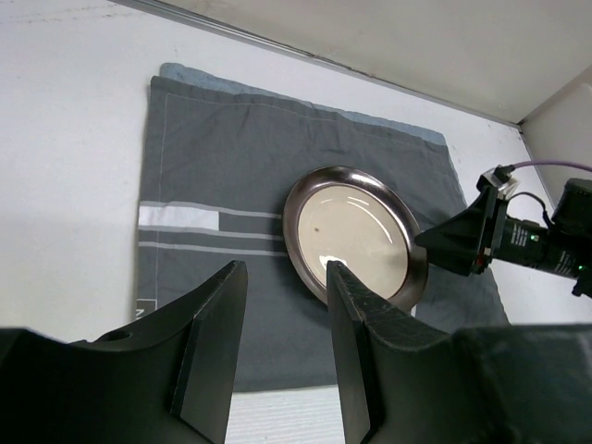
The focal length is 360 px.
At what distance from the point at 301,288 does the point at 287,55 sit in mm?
419

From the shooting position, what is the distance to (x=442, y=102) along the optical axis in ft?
2.588

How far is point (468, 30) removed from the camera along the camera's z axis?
664mm

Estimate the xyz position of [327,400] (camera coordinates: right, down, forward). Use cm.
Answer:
(3.2, 19.1, 39.7)

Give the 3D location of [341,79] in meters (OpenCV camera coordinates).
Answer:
(0.079, -0.272, 0.662)

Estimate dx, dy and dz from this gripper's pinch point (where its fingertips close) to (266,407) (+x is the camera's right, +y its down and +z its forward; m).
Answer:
(-0.027, 0.168, 0.218)

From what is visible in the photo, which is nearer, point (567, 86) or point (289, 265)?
point (289, 265)

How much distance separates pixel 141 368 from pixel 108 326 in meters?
0.333

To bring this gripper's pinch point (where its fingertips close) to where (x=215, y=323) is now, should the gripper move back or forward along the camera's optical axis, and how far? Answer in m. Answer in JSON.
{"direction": "back", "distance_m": 0.054}

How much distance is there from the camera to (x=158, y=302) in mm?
362

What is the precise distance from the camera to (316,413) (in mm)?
386

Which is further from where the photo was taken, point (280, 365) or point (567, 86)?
point (567, 86)

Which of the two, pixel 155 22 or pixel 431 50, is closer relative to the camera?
pixel 155 22

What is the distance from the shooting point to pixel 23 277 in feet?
1.068

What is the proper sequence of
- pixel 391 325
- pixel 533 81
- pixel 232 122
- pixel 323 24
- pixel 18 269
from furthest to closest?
pixel 533 81 → pixel 323 24 → pixel 232 122 → pixel 18 269 → pixel 391 325

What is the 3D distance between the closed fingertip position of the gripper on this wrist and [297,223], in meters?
0.306

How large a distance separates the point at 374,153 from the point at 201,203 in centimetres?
30.4

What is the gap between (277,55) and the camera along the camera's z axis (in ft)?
2.008

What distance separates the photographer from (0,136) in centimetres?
37.0

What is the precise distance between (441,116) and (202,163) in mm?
539

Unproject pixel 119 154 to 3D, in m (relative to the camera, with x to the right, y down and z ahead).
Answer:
(-0.206, -0.083, 0.415)

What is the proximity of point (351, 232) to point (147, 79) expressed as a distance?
0.343m

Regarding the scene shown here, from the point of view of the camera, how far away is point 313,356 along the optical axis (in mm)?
407

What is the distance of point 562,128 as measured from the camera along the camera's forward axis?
0.846 metres

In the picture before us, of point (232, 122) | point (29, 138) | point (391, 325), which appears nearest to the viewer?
point (391, 325)

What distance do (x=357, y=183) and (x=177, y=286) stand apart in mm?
290

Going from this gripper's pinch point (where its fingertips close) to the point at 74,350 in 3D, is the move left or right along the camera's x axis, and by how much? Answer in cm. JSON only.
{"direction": "left", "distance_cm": 2.0}
